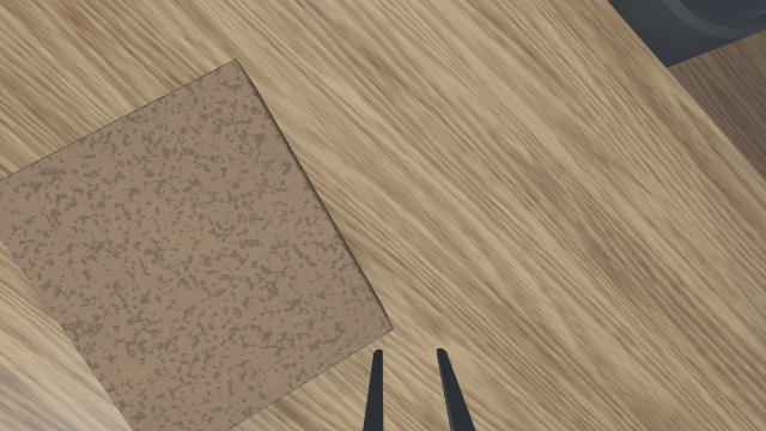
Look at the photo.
what sideways move puts the gripper in line with the surface at [491, 79]? Answer: Right by 4.1 centimeters.
Is the box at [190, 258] at a distance of less than 20 centimeters from the tips of the gripper fingers? Answer: Yes.
Are my fingertips within 30 centimeters of the surface at [758, 260]? Answer: Yes.
Identify whether the surface at [193, 11] is left or right of the gripper in the image. Answer: Left.
How far is it, along the gripper's heading, from the fingertips to the surface at [193, 11]? Answer: 6.3 centimeters.
10 centimeters forward along the gripper axis — would that still leave it short of the surface at [491, 79]? Answer: No.
image from the wrist: is it up or down to get on the surface at [193, 11] Answer: Up.
